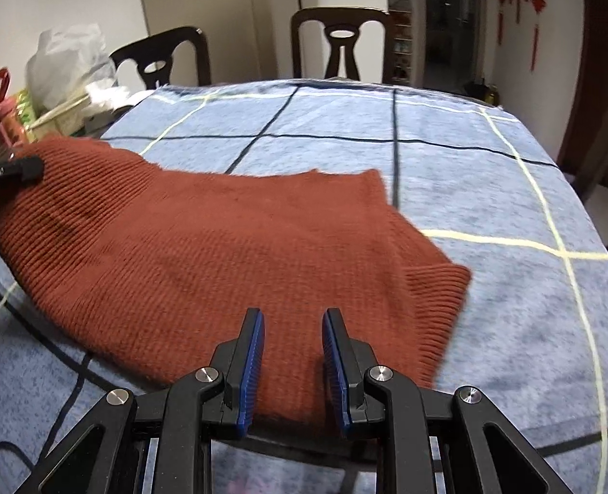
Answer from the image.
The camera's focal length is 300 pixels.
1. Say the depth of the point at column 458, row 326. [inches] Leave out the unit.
6.0
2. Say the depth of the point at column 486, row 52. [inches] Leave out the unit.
89.3
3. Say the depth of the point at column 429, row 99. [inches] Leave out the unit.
16.6
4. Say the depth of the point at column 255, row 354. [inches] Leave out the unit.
3.8
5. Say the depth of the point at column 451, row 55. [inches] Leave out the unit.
109.3
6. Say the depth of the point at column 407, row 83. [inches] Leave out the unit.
108.6
